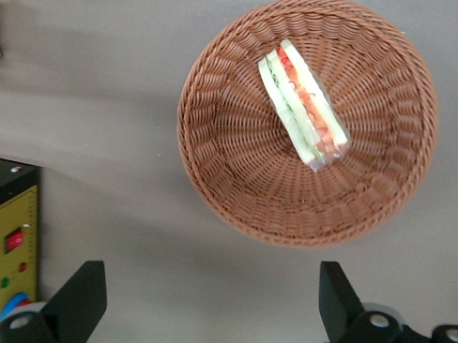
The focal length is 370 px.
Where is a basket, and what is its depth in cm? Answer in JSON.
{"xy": [221, 165], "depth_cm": 47.9}
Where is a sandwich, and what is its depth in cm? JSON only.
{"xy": [301, 105], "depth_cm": 36.4}
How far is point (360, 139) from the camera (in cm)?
45.4
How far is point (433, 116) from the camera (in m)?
0.395
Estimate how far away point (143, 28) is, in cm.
45.7
